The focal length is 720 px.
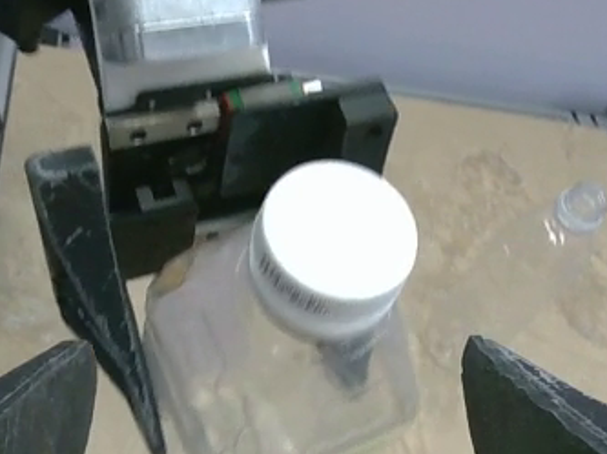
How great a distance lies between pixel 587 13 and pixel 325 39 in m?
0.31

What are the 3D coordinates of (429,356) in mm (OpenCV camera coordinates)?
(108, 112, 619)

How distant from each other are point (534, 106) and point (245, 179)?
2.422ft

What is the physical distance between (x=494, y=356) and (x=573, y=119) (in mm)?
895

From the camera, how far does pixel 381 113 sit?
10.17 inches

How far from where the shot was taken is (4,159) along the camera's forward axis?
24.21 inches

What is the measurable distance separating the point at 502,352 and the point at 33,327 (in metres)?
0.47

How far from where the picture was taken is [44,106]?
0.67 meters

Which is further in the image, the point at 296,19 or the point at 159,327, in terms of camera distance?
the point at 296,19

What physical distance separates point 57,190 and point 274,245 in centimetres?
9.0

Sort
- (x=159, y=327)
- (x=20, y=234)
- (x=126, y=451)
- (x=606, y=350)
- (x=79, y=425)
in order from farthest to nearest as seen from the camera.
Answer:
1. (x=606, y=350)
2. (x=20, y=234)
3. (x=126, y=451)
4. (x=159, y=327)
5. (x=79, y=425)

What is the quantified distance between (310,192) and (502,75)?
2.610ft

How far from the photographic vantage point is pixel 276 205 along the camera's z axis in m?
0.17

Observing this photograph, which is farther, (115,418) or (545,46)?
(545,46)

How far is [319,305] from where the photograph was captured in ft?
0.54

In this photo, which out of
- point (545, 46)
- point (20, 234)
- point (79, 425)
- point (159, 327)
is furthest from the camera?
point (545, 46)

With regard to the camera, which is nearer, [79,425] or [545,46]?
[79,425]

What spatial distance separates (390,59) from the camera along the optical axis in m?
0.87

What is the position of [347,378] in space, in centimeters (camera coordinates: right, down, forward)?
(1.1, 3.9, 18.4)

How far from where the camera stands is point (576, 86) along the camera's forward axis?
0.94 m

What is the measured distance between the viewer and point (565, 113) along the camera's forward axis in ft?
3.10

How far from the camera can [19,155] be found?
2.041ft

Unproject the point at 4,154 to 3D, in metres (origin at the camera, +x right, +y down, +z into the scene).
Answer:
(-0.260, -0.063, 0.618)
